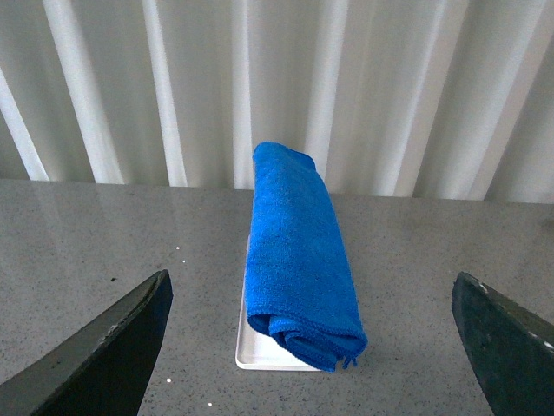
Q: camera to pixel (486, 61) distance pls
Use a full sentence.
A: Looking through the camera, pixel (486, 61) is about 0.602m away.
Q: What's the 3D distance pixel (170, 116) to pixel (196, 208)? Use a full sentence.
A: The actual distance between pixel (170, 116) and pixel (196, 208) is close to 0.178m.
Q: camera-to-pixel (170, 116) minus camera-to-pixel (181, 388)? Use a full sentence.
A: The depth of pixel (170, 116) exceeds that of pixel (181, 388) by 0.291m.
Q: Taking depth into account, what's the distance between pixel (120, 36) and pixel (65, 256)? Use a full sentence.
A: The distance from pixel (120, 36) to pixel (65, 256) is 0.390m.
